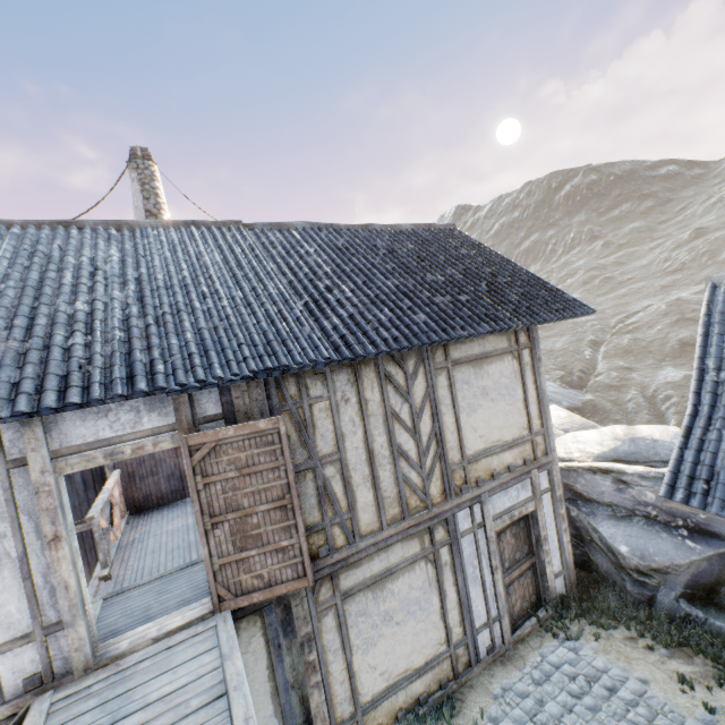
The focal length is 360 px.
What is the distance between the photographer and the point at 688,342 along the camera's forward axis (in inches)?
1240

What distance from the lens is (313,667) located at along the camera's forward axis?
5.02 meters

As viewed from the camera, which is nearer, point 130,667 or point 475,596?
point 130,667

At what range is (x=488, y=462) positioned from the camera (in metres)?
6.69

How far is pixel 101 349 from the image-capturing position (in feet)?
13.3

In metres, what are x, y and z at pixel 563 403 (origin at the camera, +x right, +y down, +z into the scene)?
(14.89, 3.06, 26.84)

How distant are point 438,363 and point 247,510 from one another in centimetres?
371

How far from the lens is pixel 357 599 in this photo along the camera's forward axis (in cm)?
537

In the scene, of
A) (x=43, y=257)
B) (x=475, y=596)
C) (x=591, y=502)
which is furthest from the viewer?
(x=591, y=502)

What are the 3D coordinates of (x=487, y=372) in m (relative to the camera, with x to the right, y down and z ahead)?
(2.34, 0.18, 6.77)

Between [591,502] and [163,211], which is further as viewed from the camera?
[163,211]

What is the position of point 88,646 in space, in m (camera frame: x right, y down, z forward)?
(-2.91, 3.02, 3.85)

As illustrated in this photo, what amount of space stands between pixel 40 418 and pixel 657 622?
10054 millimetres

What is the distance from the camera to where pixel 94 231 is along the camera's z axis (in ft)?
20.9

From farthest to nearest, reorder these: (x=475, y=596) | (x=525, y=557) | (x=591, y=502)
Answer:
(x=591, y=502) > (x=525, y=557) > (x=475, y=596)

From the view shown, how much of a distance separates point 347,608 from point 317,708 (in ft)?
4.25

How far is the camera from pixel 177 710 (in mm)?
3229

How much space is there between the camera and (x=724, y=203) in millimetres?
58188

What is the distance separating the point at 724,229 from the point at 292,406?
2819 inches

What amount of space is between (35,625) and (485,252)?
9.91 metres

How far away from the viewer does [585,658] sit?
6.24 meters

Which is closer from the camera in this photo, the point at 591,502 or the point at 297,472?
the point at 297,472

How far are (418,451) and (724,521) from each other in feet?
18.8
